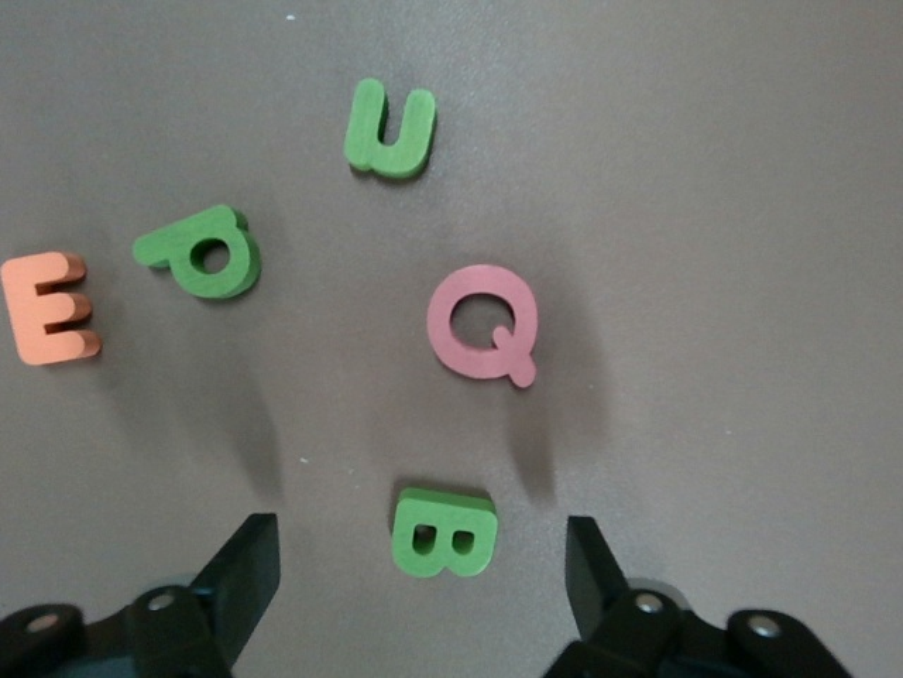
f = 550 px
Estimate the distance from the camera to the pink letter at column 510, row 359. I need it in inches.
approx. 6.2 inches
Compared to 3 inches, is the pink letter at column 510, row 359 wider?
no
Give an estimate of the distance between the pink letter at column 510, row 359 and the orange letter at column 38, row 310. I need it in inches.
approx. 5.5 inches
